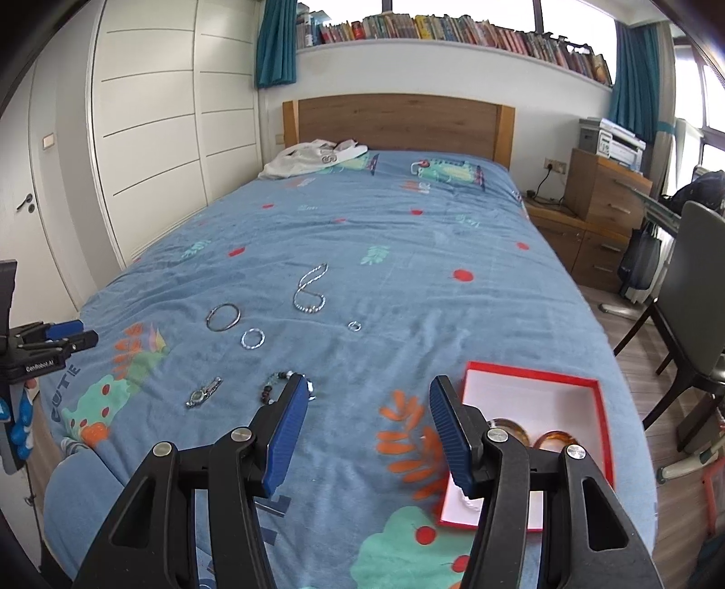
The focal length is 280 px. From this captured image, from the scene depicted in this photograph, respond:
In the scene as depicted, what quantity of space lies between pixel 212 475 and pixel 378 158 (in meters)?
1.575

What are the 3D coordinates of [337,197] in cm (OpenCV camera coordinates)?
(-11.9, -42.2, 100.2)

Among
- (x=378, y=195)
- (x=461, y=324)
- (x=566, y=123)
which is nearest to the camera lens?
(x=461, y=324)

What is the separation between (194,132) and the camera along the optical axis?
45.12 inches

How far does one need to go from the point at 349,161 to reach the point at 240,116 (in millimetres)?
1000

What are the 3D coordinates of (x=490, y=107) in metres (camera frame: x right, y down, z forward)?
(0.753, -1.245, 1.276)

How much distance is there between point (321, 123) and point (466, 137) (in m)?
0.973

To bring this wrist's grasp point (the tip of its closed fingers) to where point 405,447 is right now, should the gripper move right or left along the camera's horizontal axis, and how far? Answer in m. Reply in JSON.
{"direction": "right", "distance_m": 0.040}

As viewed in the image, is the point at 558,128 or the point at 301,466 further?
the point at 558,128

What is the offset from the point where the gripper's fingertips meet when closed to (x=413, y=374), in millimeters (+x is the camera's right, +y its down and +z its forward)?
(59, 52, 235)

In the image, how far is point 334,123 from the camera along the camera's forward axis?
5.211ft

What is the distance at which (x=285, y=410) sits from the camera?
88 millimetres

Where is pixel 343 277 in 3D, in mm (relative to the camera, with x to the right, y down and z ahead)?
(-50, -61, 552)

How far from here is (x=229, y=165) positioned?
61.51 inches

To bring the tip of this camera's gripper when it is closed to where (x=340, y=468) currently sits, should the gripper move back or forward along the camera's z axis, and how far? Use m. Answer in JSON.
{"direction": "forward", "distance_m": 0.138}

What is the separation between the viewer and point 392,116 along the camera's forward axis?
1483 millimetres

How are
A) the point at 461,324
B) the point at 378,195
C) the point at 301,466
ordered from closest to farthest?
the point at 301,466
the point at 461,324
the point at 378,195

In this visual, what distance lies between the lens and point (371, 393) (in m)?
0.342

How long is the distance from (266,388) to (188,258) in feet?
1.739

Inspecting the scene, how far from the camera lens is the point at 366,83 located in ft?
4.593

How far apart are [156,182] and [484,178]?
5.511 ft

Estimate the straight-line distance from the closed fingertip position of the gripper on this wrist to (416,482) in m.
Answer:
0.200

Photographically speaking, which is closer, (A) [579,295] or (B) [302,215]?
(A) [579,295]

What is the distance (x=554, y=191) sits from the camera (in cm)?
150.3

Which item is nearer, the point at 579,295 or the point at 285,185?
the point at 579,295

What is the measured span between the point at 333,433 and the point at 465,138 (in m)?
1.789

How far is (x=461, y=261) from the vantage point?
61.7 centimetres
